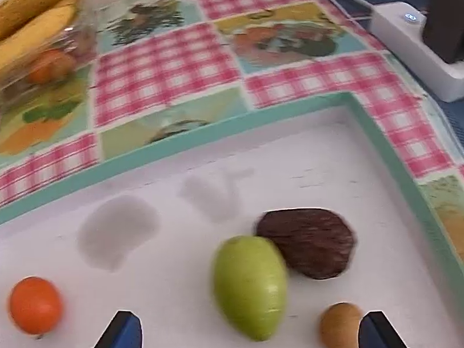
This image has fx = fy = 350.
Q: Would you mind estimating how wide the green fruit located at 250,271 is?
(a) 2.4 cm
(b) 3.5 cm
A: b
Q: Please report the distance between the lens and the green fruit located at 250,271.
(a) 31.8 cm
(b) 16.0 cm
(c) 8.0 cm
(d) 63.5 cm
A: b
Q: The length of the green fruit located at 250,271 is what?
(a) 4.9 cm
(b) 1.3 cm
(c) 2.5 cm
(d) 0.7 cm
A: a
